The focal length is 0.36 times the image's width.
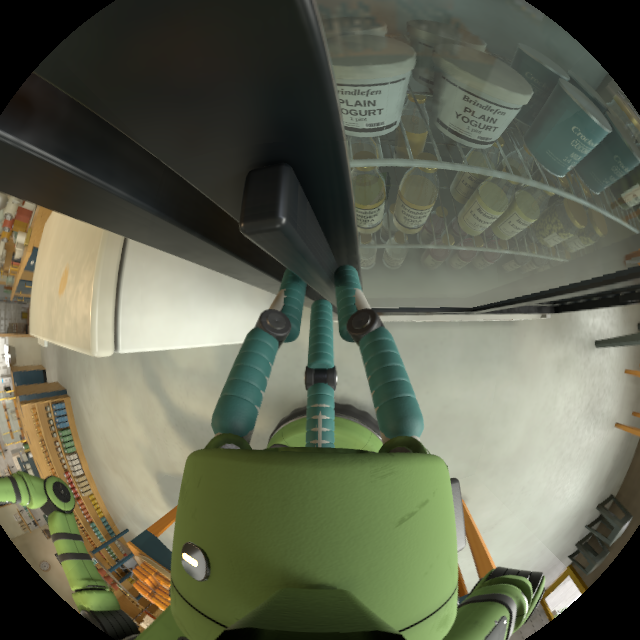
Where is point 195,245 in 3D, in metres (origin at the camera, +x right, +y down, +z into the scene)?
(-0.066, -0.039, 0.104)

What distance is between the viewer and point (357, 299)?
103 millimetres

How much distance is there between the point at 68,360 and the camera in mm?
1646

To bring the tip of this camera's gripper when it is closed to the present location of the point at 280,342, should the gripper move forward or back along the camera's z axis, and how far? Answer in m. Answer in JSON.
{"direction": "back", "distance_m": 0.038}

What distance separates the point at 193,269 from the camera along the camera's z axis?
1.480 feet

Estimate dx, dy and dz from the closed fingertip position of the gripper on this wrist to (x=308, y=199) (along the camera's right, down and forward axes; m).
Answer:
(-0.005, -0.030, -0.056)

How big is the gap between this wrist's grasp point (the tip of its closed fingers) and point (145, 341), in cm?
36.6

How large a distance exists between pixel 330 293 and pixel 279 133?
11.3 centimetres

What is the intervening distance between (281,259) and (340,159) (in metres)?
0.038

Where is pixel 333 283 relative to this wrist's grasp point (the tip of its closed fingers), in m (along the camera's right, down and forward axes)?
(0.007, -0.008, 0.000)

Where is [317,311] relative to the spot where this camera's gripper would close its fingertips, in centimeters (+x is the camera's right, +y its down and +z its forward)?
(-0.2, 0.8, 0.8)

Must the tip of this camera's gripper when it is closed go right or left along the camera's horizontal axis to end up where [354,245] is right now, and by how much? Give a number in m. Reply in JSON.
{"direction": "right", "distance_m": 0.018}

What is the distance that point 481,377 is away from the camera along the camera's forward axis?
0.856 m

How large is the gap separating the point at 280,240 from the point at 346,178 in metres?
0.029

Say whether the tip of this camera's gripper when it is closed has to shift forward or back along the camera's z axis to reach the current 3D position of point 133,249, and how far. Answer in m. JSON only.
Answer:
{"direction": "forward", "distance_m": 0.156}

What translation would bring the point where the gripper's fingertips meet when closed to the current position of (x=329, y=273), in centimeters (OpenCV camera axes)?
(0.4, -1.1, -1.5)

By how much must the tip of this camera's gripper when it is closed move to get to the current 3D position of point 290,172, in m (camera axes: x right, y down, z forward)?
(-0.008, -0.027, -0.077)

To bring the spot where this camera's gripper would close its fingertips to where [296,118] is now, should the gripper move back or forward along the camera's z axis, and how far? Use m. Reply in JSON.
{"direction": "back", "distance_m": 0.093}

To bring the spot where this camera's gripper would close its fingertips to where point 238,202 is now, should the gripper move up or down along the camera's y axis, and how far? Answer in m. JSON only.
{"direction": "up", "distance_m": 0.030}

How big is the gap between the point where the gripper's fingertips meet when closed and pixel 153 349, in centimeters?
37.7
